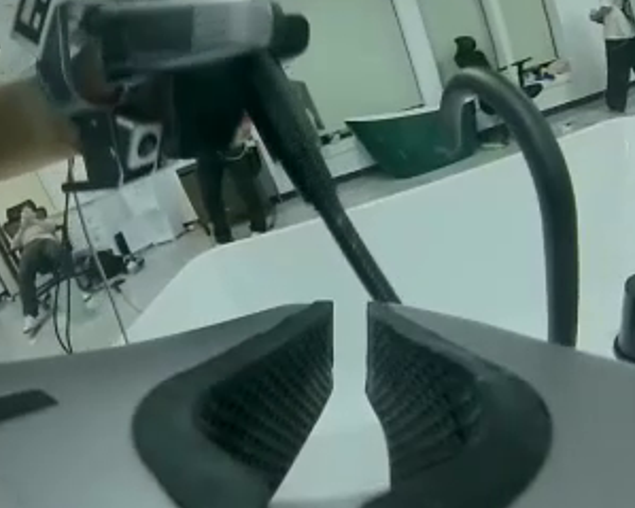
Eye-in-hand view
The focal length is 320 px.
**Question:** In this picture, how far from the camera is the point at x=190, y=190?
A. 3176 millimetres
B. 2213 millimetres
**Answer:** A. 3176 millimetres

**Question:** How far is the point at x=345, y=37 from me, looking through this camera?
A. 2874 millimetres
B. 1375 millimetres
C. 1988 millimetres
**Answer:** A. 2874 millimetres

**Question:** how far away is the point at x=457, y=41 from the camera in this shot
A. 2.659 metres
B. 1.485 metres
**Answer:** A. 2.659 metres

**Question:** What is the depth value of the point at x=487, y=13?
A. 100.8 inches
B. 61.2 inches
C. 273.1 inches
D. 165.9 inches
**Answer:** A. 100.8 inches

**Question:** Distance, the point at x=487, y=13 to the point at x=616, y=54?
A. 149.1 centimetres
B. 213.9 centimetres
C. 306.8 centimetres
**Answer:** A. 149.1 centimetres

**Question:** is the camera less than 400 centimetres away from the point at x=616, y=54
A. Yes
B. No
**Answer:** A. Yes

